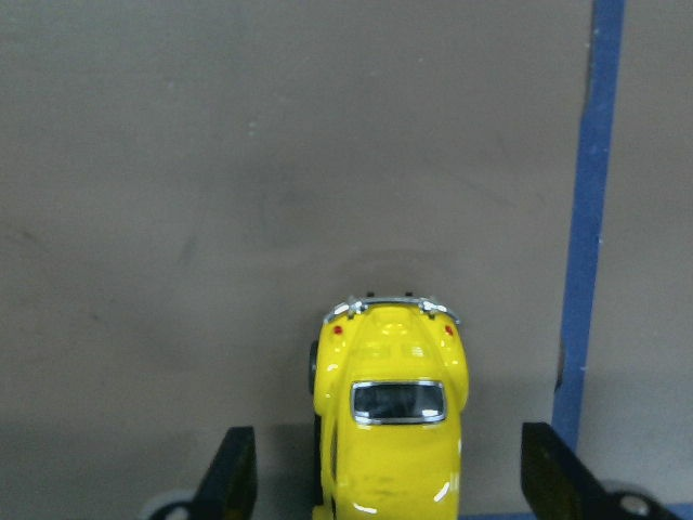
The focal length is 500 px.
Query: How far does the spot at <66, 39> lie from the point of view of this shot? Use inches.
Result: 5.5
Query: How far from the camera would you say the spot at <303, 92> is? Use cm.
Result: 14.7
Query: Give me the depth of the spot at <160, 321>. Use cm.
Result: 16.2
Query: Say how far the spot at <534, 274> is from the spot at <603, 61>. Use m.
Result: 0.068
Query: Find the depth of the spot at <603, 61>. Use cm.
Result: 14.9
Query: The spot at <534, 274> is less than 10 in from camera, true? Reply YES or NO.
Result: YES
